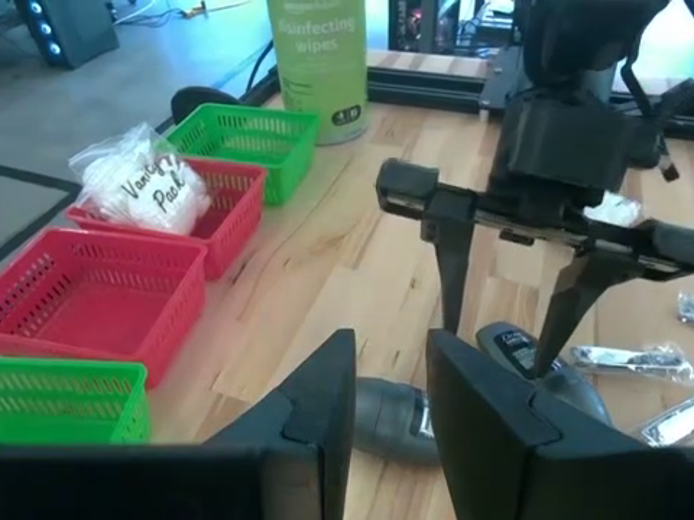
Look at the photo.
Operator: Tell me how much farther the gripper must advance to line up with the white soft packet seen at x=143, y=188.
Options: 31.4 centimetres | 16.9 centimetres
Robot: 31.4 centimetres
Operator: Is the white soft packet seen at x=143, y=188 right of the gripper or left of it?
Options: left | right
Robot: left
